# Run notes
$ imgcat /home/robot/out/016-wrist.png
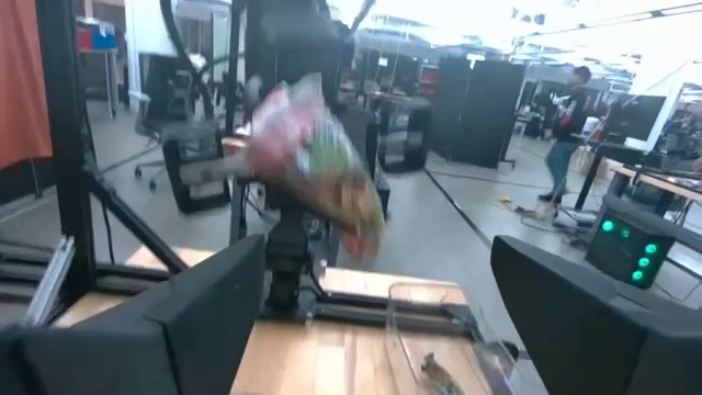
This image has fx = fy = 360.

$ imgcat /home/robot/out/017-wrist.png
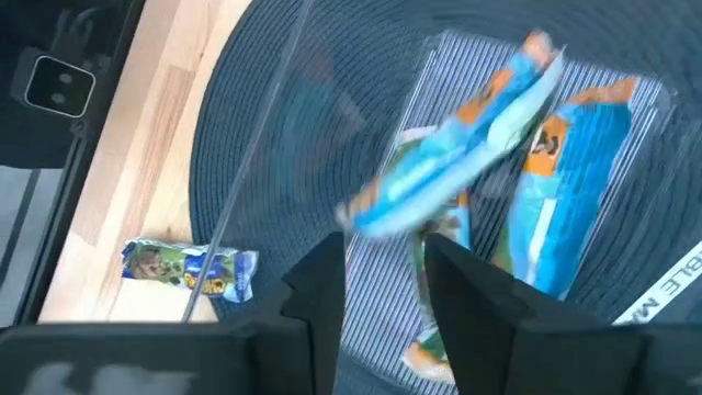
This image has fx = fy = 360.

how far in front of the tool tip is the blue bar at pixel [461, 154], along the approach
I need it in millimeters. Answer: 69
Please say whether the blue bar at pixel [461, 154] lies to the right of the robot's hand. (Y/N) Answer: Y.
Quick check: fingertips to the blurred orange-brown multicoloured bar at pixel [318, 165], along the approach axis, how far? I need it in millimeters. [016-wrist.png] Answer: 102
